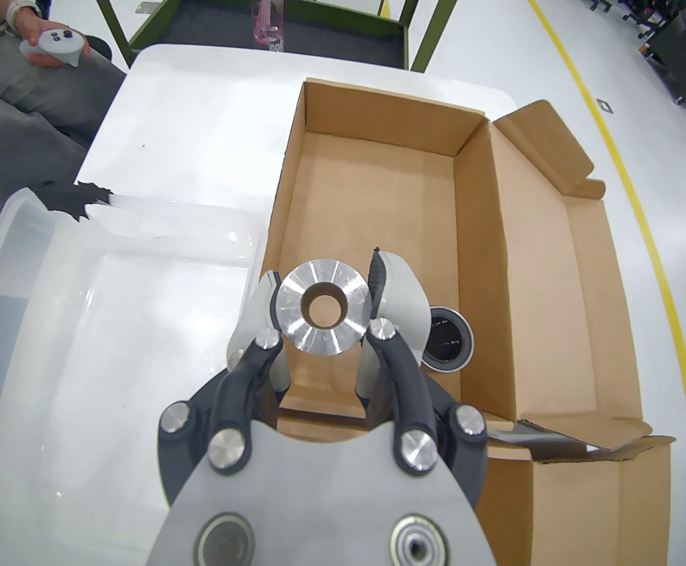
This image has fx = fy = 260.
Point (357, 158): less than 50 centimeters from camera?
Yes
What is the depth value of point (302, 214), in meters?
It's roughly 0.295 meters from the lens.
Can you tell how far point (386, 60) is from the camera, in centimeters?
Maybe 67.9 centimeters.
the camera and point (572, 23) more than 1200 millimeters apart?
Yes
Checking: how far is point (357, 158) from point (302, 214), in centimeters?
Roughly 10.8 centimeters.
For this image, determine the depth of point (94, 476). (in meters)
The camera is 0.204 meters from point (94, 476).
